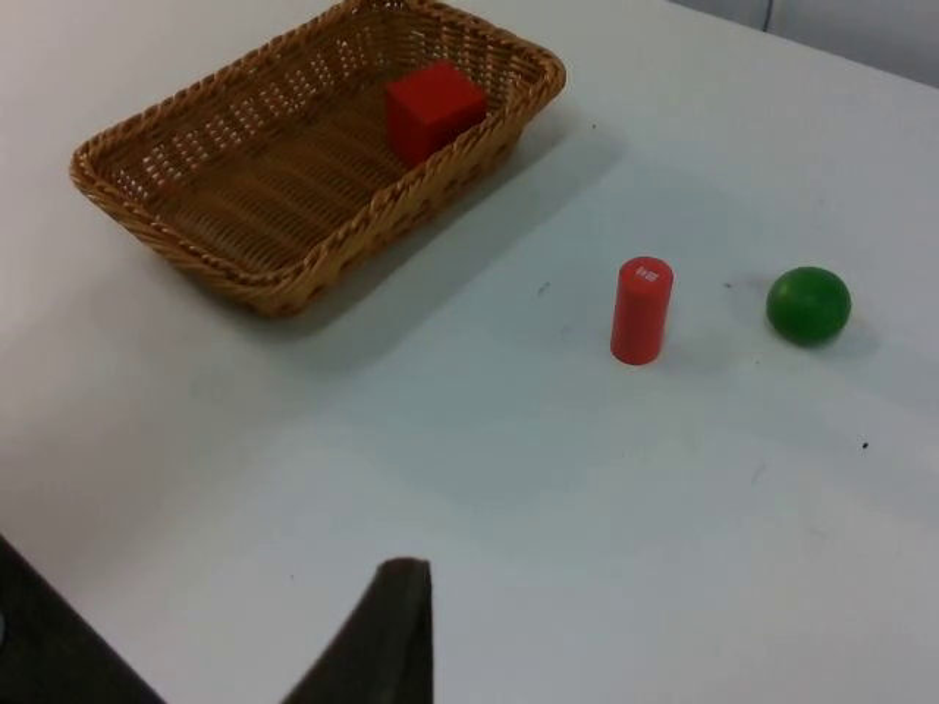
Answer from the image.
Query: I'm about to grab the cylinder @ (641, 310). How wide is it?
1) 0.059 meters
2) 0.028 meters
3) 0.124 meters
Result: 2) 0.028 meters
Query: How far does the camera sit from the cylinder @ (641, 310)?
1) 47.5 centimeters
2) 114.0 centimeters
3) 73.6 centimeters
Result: 1) 47.5 centimeters
